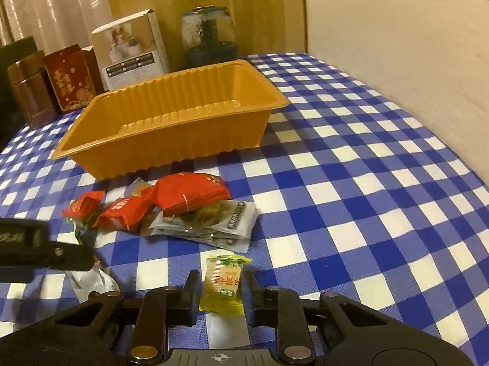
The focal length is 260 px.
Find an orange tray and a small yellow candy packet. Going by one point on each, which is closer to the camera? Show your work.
Orange tray: pixel (146, 107), depth ≈ 40.5 cm
Small yellow candy packet: pixel (220, 295), depth ≈ 13.2 cm
Comparison: 13.2 < 40.5
Closer: small yellow candy packet
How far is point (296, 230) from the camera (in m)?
0.213
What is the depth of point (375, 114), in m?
0.337
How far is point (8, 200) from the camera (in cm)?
32.3
